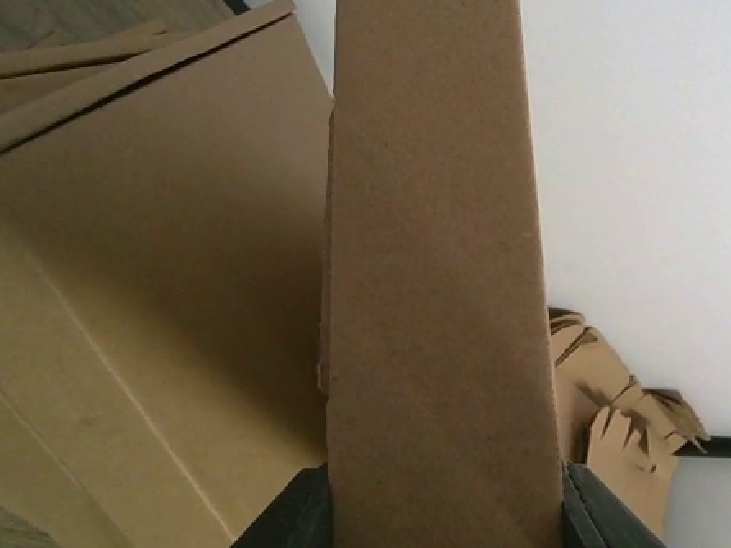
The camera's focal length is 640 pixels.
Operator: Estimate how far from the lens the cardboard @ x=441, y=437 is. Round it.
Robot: ~9cm
